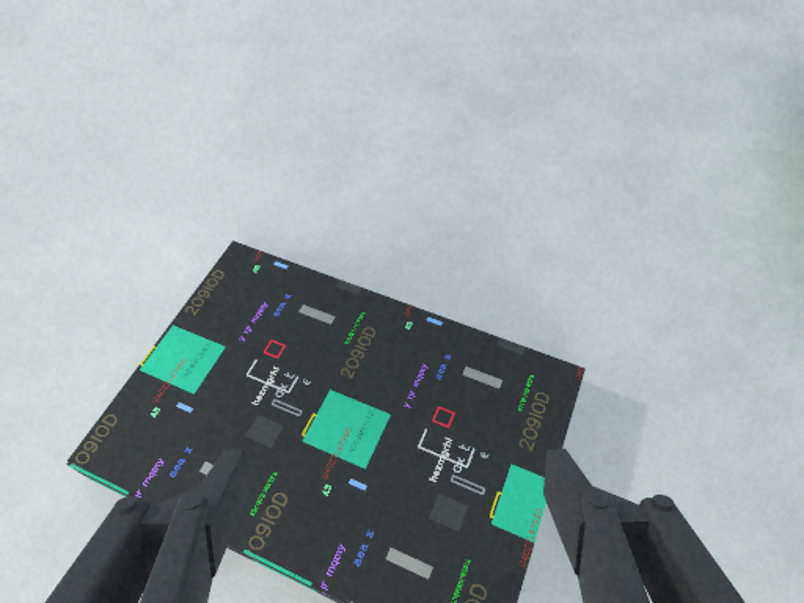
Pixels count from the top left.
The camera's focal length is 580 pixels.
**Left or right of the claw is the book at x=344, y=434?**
left

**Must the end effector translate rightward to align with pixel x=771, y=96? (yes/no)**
yes

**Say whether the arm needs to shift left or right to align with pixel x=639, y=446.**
right

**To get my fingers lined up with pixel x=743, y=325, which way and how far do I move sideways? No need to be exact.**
right by 17 cm

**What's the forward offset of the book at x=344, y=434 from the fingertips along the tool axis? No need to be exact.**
approximately 6 cm

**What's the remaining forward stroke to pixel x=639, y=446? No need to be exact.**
approximately 7 cm

